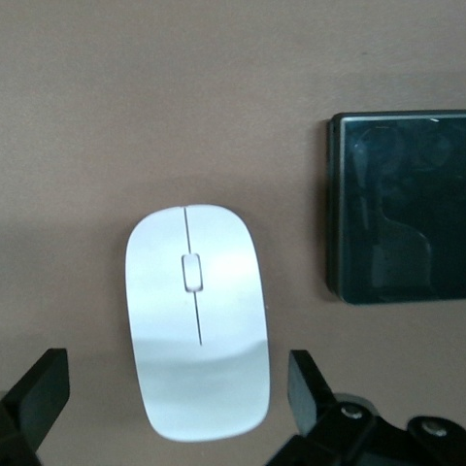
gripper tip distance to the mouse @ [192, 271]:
51 millimeters
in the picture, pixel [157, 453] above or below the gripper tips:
below
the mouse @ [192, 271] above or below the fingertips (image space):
above
